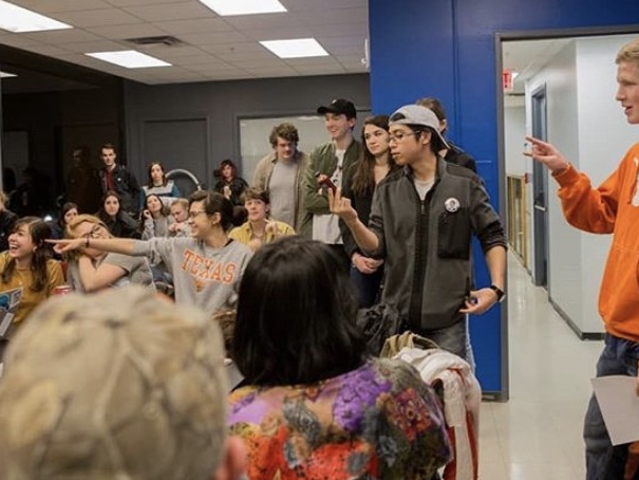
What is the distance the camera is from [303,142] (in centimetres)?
1078

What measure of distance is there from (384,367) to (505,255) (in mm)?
1502

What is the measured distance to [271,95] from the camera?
1031 cm

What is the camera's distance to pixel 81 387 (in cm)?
51

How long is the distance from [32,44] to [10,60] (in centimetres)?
83

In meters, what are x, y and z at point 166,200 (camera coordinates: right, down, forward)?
(-1.61, -0.42, 7.68)

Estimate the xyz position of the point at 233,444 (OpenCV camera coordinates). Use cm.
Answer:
(-8, 18, 66)

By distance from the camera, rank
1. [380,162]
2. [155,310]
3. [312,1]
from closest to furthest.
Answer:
[155,310], [380,162], [312,1]

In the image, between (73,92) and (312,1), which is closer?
(312,1)

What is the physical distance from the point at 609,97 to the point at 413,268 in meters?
3.75

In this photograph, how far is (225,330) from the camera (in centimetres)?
237

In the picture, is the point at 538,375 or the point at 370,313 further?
the point at 538,375

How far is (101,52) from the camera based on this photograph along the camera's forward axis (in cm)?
782

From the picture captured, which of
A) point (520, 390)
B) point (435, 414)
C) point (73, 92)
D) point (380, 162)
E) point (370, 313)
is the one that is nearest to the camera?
point (435, 414)

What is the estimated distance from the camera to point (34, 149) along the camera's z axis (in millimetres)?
9068

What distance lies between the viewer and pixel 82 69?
370 inches

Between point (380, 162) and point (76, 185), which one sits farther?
point (76, 185)

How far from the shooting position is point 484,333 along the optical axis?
4.36 metres

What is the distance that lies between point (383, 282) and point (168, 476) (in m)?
2.32

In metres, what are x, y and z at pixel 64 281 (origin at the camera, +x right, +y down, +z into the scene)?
(-1.34, 0.22, 3.85)

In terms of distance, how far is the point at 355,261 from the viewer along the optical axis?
9.42 ft

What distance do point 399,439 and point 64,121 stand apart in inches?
360

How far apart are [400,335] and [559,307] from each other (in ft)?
16.4
